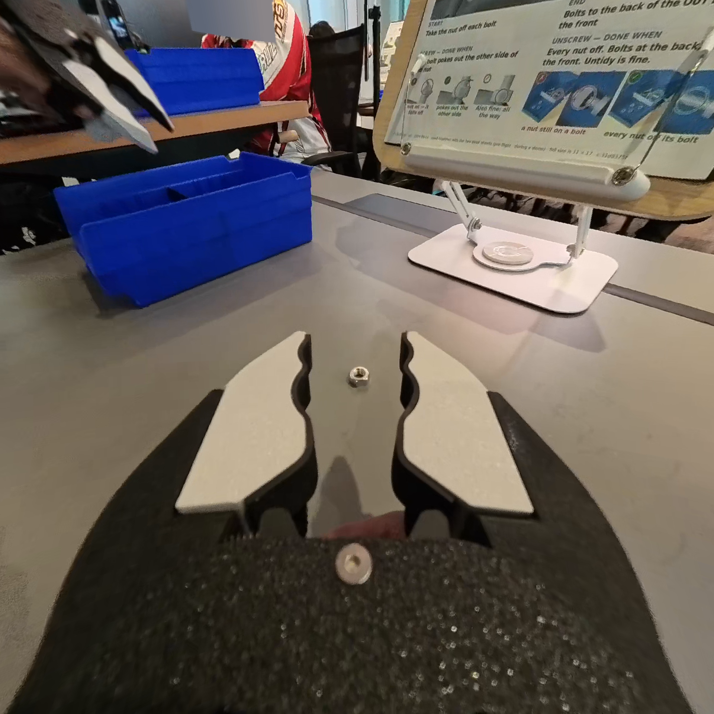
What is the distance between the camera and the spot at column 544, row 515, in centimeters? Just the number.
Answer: 6.0
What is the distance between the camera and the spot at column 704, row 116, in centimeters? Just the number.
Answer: 19.3
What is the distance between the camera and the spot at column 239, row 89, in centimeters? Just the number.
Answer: 74.2
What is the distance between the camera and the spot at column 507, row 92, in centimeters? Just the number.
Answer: 26.2
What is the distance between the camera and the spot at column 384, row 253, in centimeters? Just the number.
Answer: 43.7
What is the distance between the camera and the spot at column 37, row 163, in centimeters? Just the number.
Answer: 52.8
